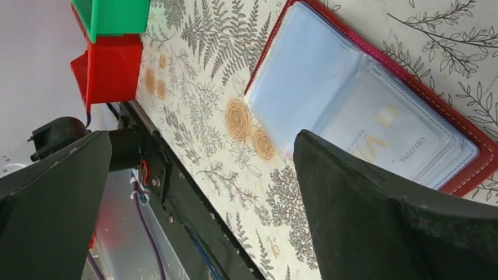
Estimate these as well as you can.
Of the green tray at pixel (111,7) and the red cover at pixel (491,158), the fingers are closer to the red cover.
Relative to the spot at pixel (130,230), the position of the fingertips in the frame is higher.
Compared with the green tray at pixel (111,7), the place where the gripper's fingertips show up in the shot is lower.
